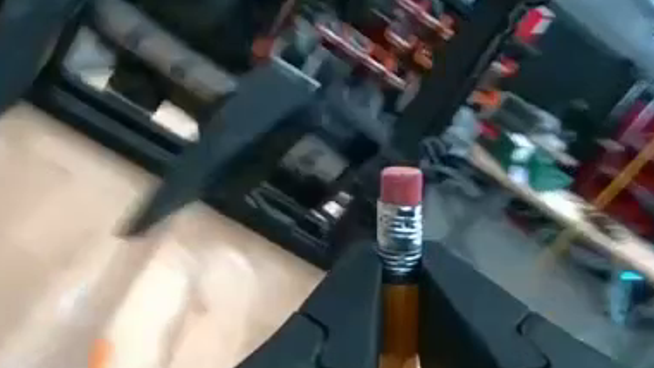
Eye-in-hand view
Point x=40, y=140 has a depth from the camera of 50 centimetres.
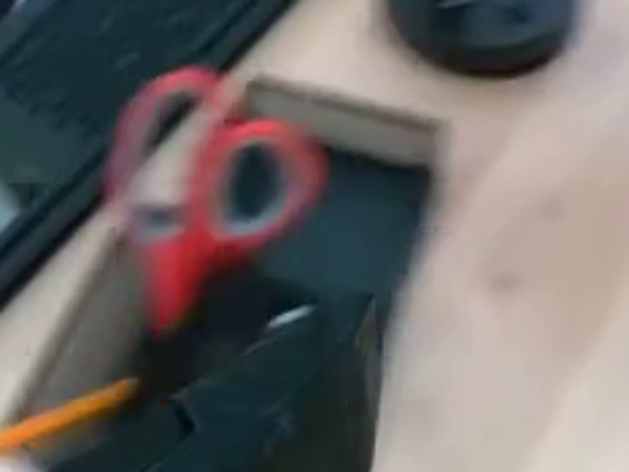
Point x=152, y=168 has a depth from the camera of 49 centimetres.
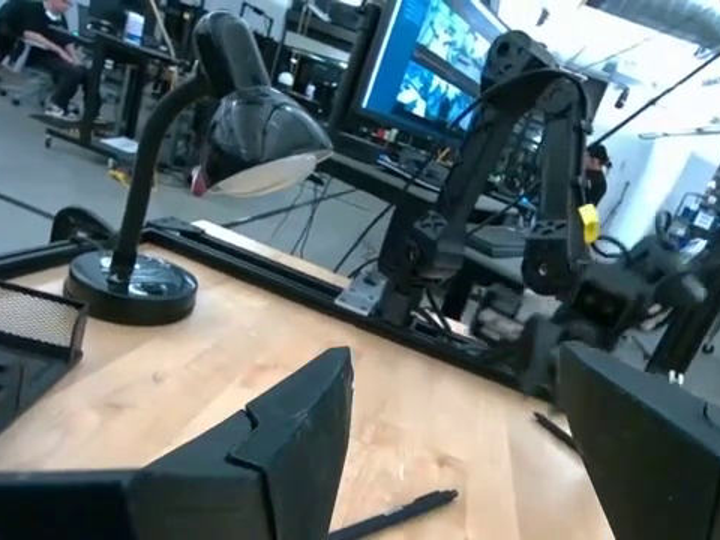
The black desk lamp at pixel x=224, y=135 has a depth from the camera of 45 centimetres.
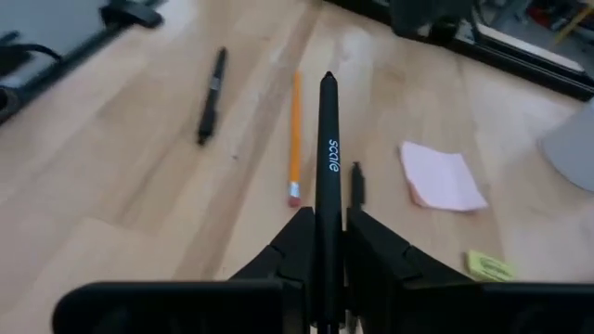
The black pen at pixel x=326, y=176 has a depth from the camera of 12 centimetres.
